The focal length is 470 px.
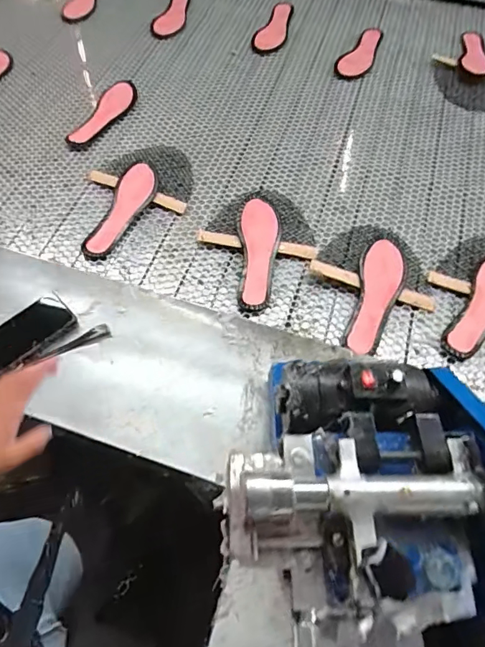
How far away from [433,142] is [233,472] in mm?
890

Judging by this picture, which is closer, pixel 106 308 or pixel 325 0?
pixel 106 308

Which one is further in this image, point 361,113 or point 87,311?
point 361,113

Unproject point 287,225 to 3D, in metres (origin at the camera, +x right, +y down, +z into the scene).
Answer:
(0.085, -0.188, 0.884)

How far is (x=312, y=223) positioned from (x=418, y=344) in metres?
0.30

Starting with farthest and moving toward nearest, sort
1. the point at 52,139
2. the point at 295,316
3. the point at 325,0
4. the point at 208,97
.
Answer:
the point at 325,0, the point at 208,97, the point at 52,139, the point at 295,316

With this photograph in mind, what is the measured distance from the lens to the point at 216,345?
0.72 m

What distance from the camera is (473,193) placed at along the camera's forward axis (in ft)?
3.10

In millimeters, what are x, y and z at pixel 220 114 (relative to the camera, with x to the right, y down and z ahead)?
(-51, -473, 1027)

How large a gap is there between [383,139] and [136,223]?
58.1cm

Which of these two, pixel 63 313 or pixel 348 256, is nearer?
pixel 63 313

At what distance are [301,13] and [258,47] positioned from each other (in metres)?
0.20

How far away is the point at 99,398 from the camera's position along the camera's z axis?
672 mm

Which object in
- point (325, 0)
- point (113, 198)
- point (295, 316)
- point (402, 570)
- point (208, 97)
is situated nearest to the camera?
point (402, 570)

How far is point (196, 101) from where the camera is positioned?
1057mm

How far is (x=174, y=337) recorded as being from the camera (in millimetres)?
727

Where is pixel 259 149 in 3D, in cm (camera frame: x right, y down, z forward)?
(3.7, -37.3, 97.9)

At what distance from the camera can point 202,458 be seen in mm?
638

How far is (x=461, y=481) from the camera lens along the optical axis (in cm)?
41.7

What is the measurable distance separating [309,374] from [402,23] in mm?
1173

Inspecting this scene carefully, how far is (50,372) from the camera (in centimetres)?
57.8

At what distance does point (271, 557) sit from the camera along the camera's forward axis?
1.356 ft

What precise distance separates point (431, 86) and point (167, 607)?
4.679 feet
